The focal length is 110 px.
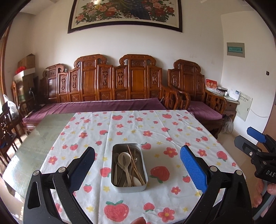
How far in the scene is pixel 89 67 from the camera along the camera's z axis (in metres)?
1.294

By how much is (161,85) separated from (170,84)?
17.6cm

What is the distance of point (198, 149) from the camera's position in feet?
1.599

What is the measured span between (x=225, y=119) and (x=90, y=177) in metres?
2.001

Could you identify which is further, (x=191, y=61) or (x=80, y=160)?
(x=191, y=61)

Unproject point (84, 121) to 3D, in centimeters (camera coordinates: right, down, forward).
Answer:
(-39.2, 2.9, 71.0)

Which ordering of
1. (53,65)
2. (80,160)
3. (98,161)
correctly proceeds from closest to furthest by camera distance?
(80,160) < (98,161) < (53,65)

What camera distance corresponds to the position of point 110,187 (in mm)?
315

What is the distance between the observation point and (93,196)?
0.271 metres

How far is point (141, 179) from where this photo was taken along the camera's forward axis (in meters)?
0.348

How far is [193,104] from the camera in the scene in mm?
1362

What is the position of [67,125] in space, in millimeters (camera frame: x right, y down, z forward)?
(-514, 58, 646)

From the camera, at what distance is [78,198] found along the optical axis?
0.808 feet

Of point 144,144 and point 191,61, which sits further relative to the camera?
point 191,61

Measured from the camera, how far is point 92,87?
1378mm

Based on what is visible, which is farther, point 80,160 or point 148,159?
point 148,159

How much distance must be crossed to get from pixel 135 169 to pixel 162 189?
0.455 feet

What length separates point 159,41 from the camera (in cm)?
126.3

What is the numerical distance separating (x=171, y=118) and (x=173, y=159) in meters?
0.406

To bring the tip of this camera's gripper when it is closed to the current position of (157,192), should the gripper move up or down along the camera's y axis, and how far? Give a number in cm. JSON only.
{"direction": "down", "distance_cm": 23.3}

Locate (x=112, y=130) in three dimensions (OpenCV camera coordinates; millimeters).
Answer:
(-154, 82, 629)

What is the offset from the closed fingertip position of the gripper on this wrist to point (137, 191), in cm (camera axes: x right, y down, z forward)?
(0.0, 22.8, 17.5)

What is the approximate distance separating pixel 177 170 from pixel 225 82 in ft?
6.892

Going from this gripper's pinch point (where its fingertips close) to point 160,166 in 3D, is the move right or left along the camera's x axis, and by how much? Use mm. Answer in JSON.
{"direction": "right", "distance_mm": 97}

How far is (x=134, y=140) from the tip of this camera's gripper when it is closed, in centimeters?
43.6

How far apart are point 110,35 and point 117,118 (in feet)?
4.208

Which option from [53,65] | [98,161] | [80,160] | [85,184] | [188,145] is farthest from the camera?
[53,65]
